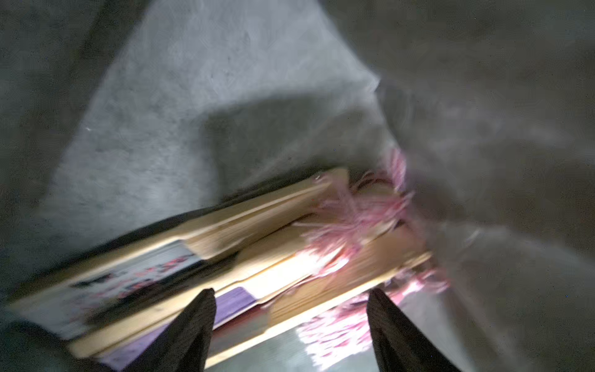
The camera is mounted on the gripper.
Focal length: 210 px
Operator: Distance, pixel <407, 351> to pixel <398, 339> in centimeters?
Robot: 0.5 cm.
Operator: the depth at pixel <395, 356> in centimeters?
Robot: 7.6 cm.
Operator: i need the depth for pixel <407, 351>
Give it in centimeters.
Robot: 6.5 cm.
